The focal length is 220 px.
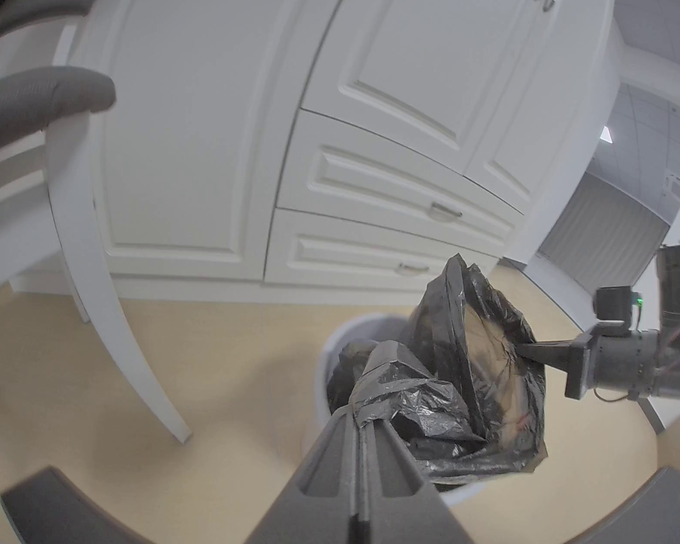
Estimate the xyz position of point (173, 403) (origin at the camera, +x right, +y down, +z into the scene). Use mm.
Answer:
(-297, 219, 302)

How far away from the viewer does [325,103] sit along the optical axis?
0.33 meters

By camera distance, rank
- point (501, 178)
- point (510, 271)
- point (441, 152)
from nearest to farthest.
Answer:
1. point (441, 152)
2. point (501, 178)
3. point (510, 271)

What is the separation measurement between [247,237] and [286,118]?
0.765 ft

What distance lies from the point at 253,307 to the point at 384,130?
0.49 m

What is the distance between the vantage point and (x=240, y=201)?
0.40 m

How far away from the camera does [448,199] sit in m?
0.51

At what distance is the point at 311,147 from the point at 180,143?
221 mm

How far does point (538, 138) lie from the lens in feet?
1.49

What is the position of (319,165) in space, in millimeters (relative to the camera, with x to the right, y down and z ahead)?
(-39, -196, 397)

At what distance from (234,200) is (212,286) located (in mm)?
217

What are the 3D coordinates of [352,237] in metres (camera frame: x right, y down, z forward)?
(0.029, -0.079, 0.514)

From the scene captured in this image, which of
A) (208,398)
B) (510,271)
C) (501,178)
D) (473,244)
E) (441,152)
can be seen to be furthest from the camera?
(510,271)

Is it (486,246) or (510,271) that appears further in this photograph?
(510,271)

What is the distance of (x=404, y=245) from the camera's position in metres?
0.57

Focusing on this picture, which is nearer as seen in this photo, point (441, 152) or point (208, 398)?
point (208, 398)

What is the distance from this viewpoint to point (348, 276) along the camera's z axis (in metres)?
0.58

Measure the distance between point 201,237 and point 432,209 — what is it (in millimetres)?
519

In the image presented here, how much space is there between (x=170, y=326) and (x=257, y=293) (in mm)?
217

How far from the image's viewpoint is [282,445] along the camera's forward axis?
30.6 centimetres

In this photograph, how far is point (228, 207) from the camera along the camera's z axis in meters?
0.39

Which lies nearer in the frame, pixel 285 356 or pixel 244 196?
pixel 244 196

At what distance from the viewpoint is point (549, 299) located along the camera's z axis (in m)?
1.56
